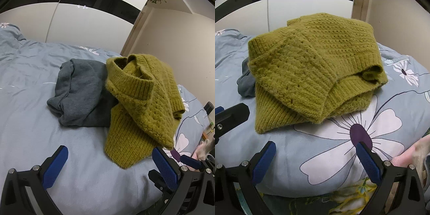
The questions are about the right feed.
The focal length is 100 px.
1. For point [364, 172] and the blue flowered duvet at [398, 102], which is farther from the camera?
The blue flowered duvet at [398, 102], it's more distant.
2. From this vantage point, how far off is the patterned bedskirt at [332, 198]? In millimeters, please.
The patterned bedskirt at [332, 198] sits about 81 millimeters away.
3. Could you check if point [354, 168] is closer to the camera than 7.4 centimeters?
nope
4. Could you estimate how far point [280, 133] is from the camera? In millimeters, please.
125 millimeters.
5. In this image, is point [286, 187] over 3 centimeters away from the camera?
yep
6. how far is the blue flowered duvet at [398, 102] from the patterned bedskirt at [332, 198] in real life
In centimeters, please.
About 20.8 centimeters.
